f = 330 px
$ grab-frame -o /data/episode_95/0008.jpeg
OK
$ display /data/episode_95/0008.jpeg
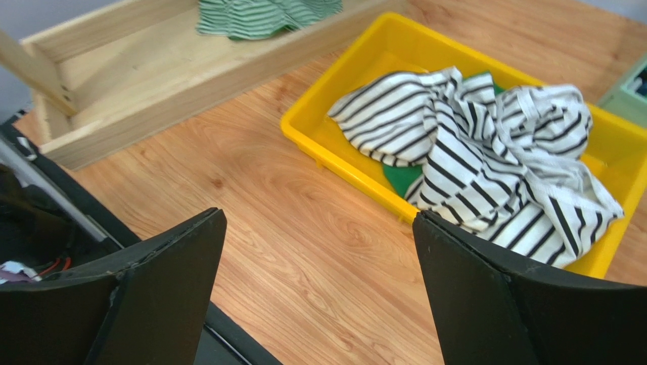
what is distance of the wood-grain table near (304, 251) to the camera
Around 40.1 centimeters
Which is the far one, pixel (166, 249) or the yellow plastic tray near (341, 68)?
The yellow plastic tray near (341, 68)
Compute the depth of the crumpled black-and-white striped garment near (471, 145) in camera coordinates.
Around 33.5 centimeters
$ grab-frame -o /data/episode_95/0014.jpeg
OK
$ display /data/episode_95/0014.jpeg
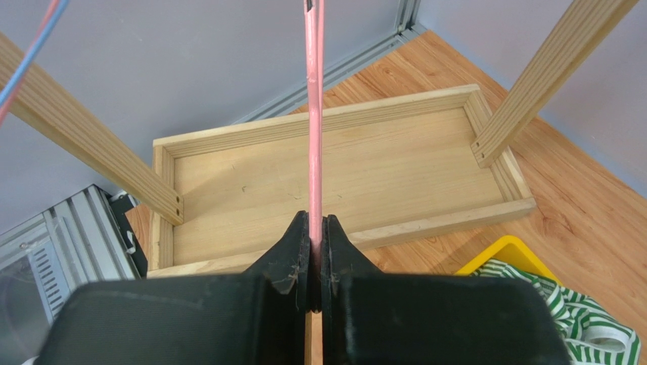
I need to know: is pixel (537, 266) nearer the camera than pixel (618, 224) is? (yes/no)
Yes
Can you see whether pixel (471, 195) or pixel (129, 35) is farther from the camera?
Pixel (471, 195)
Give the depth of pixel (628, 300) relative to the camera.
Around 46.2 centimeters
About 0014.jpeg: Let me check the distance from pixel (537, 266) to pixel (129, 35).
Around 61.9 centimeters
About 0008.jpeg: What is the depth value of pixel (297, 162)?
Around 45.0 centimeters
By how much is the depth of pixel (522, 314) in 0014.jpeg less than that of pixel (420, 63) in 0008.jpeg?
45.9 centimeters
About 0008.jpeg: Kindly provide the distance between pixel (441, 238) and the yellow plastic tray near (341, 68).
Around 36.7 centimeters
